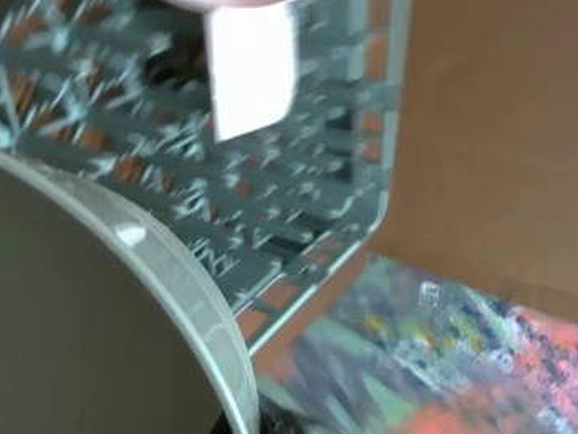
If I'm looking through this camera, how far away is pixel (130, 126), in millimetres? 391 mm
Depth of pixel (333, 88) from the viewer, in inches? 23.2 in
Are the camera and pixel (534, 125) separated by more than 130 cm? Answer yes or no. no
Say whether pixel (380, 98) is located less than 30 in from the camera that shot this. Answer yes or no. yes
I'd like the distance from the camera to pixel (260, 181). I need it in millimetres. 545 mm
